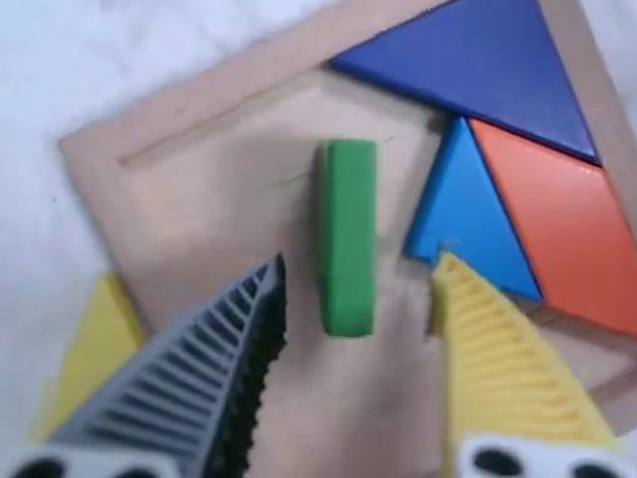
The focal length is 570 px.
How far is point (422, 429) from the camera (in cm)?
14.0
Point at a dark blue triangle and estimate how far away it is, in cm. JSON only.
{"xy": [471, 57], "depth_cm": 12.6}
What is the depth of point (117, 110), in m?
0.131
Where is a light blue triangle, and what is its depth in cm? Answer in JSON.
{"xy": [465, 215], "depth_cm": 12.8}
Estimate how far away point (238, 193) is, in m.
0.132
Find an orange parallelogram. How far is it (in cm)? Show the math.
Pixel: (578, 244)
Edges: (527, 256), (623, 216)
Span in pixels = sqrt((623 - 527)**2 + (256 - 216)**2) = 104 px
Real span ~ 2.4 cm
Distance = focal length * real span / span in pixels = 570 * 2.4 / 104 = 13.2 cm
